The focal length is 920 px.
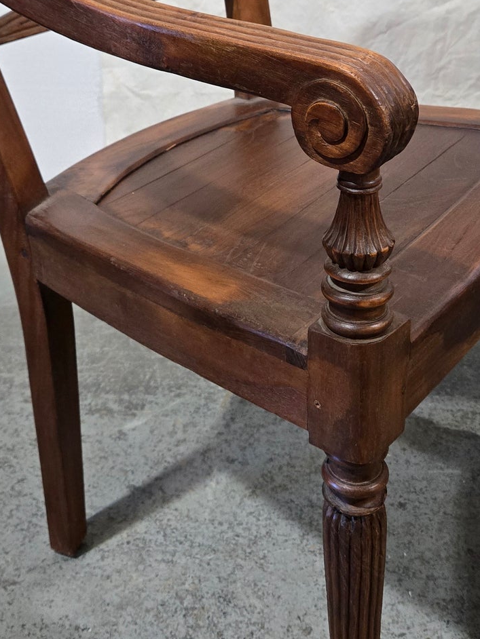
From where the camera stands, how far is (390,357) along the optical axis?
68 centimetres

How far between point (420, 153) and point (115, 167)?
0.35m

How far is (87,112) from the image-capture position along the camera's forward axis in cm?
192

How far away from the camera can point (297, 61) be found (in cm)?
58

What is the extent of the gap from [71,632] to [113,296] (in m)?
0.44

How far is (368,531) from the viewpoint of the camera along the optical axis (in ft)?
2.53

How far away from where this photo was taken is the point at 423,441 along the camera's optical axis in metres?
1.37

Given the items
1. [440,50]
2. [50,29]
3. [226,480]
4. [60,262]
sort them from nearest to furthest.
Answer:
[50,29] → [60,262] → [226,480] → [440,50]

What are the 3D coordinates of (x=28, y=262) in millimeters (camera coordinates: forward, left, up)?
(965, 220, 60)

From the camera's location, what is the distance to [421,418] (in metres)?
1.42

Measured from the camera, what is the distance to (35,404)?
3.57 ft

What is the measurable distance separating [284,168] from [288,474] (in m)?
0.48

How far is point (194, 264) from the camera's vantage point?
837mm

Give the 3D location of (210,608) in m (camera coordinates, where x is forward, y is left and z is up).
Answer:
(1.13, 0.03, -0.33)

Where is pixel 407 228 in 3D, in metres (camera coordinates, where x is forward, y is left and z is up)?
(0.89, -0.16, 0.09)

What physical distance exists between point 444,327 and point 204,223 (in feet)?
0.91

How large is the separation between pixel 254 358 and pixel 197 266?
4.5 inches

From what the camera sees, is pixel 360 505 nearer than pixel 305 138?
No

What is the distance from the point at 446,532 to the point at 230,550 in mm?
276

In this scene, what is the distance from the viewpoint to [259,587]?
3.78 feet

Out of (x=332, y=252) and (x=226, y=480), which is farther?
(x=226, y=480)

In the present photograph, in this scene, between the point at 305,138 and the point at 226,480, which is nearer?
the point at 305,138

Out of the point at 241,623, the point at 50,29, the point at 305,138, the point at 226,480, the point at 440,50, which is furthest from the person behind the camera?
the point at 440,50
